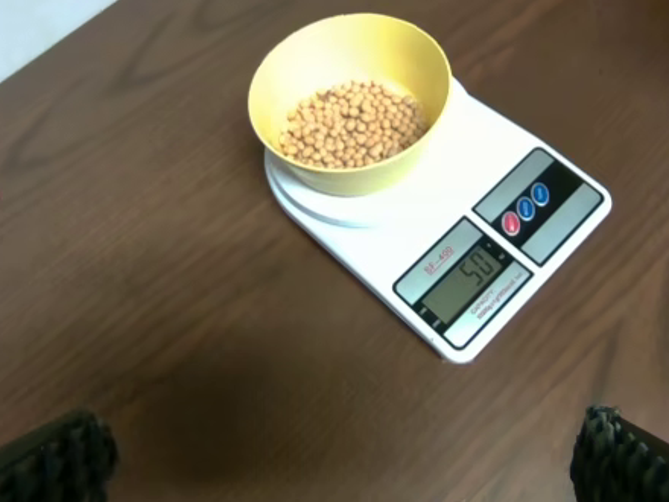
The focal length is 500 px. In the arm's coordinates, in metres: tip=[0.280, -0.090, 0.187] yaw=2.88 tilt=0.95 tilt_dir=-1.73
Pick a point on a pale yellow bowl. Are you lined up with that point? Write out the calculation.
Pale yellow bowl: at (365, 46)
Spot straight below the gripper: (393, 497)
Gap right in the image ≈ -0.005 m
Gap up in the image ≈ 0.263 m
Image right, in the arm's axes = (cos(yaw), sin(yaw)) = (cos(2.88), sin(2.88)) = (-0.966, 0.259)
Image up, in the arm's axes = (-sin(yaw), cos(yaw)) = (-0.259, -0.966)
Move = gap right × image right + gap up × image up = -0.005 × (-0.966, 0.259) + 0.263 × (-0.259, -0.966) = (-0.063, -0.255) m
Target = tip + move = (0.280, -0.090) + (-0.063, -0.255) = (0.217, -0.345) m
Length of the move = √((-0.063)² + (-0.255)²) = 0.263 m
Lined up (within 0.02 m)? 0.263 ≥ 0.02, so no
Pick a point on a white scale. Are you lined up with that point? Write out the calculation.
White scale: at (453, 242)
Spot straight below the gripper: (393, 497)
Gap right in the image ≈ 0.043 m
Gap up in the image ≈ 0.141 m
Image right, in the arm's axes = (cos(yaw), sin(yaw)) = (cos(2.88), sin(2.88)) = (-0.966, 0.259)
Image up, in the arm's axes = (-sin(yaw), cos(yaw)) = (-0.259, -0.966)
Move = gap right × image right + gap up × image up = 0.043 × (-0.966, 0.259) + 0.141 × (-0.259, -0.966) = (-0.078, -0.125) m
Target = tip + move = (0.280, -0.090) + (-0.078, -0.125) = (0.202, -0.215) m
Length of the move = √((-0.078)² + (-0.125)²) = 0.147 m
Lined up (within 0.02 m)? 0.147 ≥ 0.02, so no
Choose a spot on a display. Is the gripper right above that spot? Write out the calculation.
Display: at (476, 270)
Spot straight below the gripper: (393, 497)
Gap right in the image ≈ 0.055 m
Gap up in the image ≈ 0.123 m
Image right, in the arm's axes = (cos(yaw), sin(yaw)) = (cos(2.88), sin(2.88)) = (-0.966, 0.259)
Image up, in the arm's axes = (-sin(yaw), cos(yaw)) = (-0.259, -0.966)
Move = gap right × image right + gap up × image up = 0.055 × (-0.966, 0.259) + 0.123 × (-0.259, -0.966) = (-0.085, -0.105) m
Target = tip + move = (0.280, -0.090) + (-0.085, -0.105) = (0.195, -0.195) m
Length of the move = √((-0.085)² + (-0.105)²) = 0.135 m
Lined up (within 0.02 m)? 0.135 ≥ 0.02, so no
